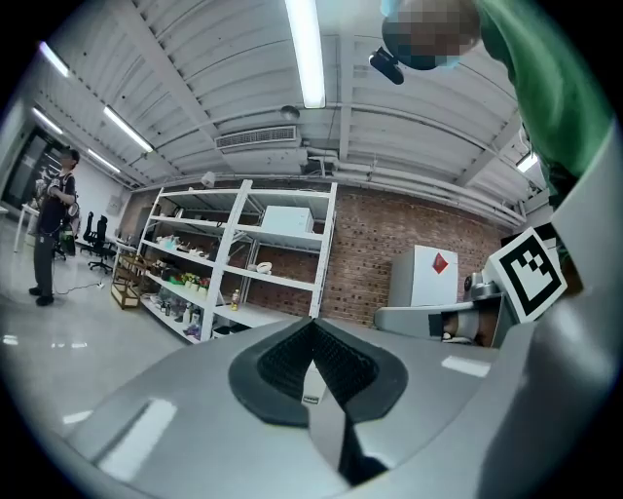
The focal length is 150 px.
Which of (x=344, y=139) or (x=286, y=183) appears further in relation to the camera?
(x=286, y=183)

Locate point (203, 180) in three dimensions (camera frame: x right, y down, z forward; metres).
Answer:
(-1.485, -0.934, 1.701)

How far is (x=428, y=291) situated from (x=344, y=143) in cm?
184.2

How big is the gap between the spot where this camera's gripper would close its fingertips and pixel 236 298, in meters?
1.428

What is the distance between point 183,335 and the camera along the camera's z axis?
1119mm

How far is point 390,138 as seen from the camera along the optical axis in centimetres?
146.9

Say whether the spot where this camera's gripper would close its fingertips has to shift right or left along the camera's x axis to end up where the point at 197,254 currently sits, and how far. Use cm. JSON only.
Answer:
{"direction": "left", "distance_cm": 129.8}

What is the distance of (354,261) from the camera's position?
1.777 metres

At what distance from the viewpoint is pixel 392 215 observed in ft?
6.118

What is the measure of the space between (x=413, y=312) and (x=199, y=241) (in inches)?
110.68

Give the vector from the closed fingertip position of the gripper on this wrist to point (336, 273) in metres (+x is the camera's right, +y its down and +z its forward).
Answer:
(0.321, 0.270, 1.661)

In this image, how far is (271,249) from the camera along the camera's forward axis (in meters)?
1.939

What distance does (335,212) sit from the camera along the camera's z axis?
192.8 cm

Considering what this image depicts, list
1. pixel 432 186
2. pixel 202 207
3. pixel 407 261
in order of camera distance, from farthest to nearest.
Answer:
1. pixel 202 207
2. pixel 432 186
3. pixel 407 261

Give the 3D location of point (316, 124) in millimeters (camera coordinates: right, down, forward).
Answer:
(91, -1534, 1516)

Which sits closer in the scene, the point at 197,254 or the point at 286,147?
the point at 197,254

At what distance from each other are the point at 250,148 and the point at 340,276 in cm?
210.6

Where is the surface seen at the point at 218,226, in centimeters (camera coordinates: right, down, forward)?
(-94.4, -21.3, 137.5)

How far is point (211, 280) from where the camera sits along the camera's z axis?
124.8cm

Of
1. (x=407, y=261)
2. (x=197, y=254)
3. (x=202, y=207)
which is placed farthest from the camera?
(x=202, y=207)

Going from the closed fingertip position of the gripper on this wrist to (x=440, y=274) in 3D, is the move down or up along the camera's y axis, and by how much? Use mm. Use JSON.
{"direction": "down", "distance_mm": 192}

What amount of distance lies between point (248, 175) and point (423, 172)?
2765mm

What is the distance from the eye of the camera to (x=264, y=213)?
2006mm

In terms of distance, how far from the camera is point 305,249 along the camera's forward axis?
180.2 cm

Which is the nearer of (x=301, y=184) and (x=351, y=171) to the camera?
(x=351, y=171)

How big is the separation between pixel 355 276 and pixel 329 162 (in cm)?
148.0

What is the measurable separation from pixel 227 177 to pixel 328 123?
193.9 cm
